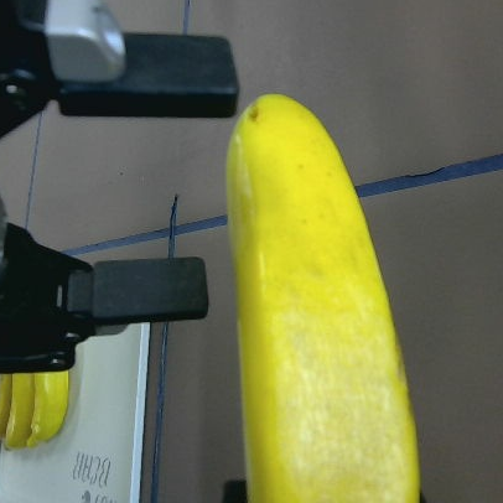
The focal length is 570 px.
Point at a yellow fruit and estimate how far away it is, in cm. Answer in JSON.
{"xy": [325, 394], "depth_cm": 11.9}
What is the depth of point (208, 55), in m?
0.176
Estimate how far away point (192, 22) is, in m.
0.656
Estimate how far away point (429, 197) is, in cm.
39.3
